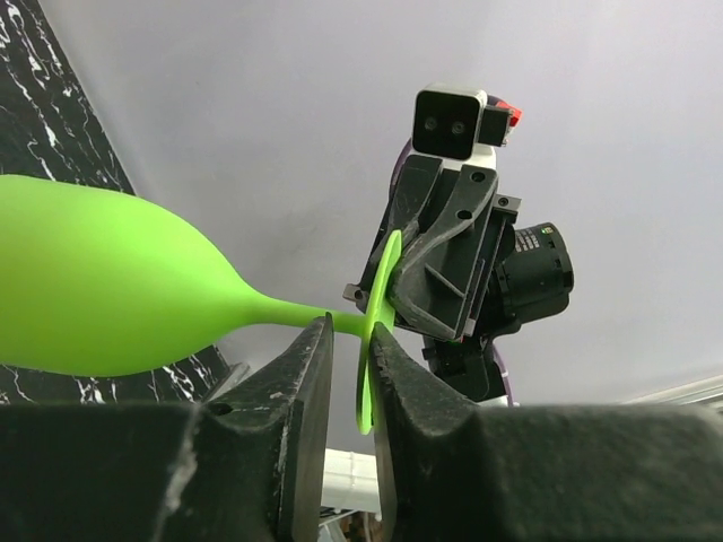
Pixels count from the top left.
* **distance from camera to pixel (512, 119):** 296 millimetres
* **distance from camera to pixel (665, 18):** 546 millimetres
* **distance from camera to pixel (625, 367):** 681 millimetres
